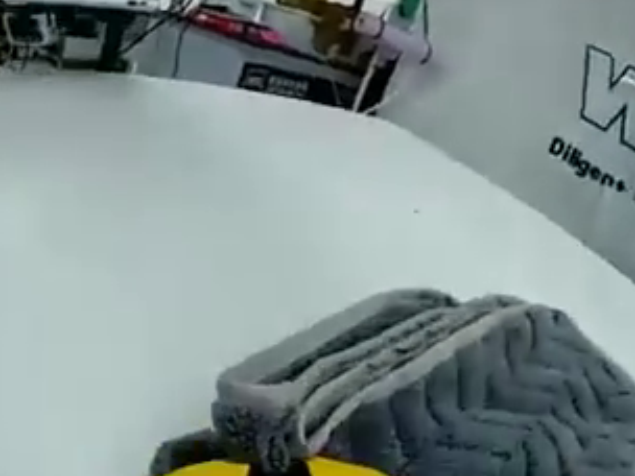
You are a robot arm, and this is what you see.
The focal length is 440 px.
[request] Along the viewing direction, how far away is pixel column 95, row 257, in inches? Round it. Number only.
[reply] 9
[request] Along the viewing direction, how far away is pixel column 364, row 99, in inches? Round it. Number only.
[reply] 111
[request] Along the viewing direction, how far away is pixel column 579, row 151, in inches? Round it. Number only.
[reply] 92
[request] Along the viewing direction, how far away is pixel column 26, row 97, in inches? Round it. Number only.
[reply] 17
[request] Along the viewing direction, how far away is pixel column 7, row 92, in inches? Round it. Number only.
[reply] 16
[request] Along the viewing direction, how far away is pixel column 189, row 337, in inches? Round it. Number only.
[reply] 9
